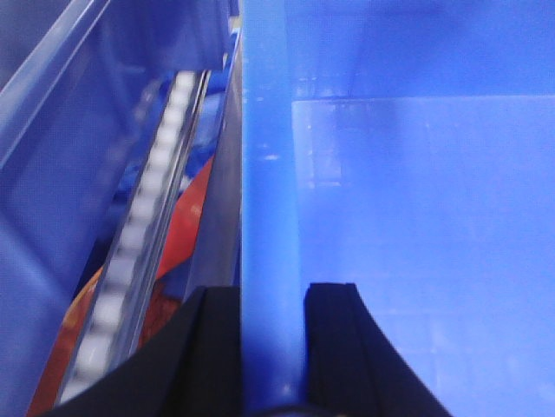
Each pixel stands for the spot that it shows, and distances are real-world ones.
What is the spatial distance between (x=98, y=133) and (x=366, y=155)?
22.7cm

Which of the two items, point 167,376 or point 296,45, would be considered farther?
point 296,45

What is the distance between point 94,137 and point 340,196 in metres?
0.213

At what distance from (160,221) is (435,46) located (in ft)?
0.928

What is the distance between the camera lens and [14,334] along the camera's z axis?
273mm

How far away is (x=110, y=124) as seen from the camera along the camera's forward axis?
393 millimetres

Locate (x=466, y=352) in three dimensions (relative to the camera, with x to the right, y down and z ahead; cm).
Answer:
(11.7, 9.5, 25.4)

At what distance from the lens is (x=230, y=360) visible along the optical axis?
0.281 ft

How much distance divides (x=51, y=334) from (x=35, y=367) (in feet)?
0.077

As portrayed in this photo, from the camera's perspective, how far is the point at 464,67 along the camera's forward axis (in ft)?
0.989

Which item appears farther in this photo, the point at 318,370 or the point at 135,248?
the point at 135,248

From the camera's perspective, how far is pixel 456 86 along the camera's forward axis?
0.319 m

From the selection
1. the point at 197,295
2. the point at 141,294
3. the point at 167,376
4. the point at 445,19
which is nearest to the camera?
the point at 167,376

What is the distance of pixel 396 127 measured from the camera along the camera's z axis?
31.8 cm

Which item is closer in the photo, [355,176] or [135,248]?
[355,176]

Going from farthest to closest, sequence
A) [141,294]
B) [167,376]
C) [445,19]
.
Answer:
[141,294], [445,19], [167,376]

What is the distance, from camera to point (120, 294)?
37.8cm

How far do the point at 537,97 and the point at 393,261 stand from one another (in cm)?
17.9

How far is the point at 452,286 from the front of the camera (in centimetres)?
27.0

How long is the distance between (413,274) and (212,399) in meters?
0.223

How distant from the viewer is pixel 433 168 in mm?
304

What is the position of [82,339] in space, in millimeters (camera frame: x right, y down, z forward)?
(-149, 120, 350)

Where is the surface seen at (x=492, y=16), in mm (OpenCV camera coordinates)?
(138, -107, 263)
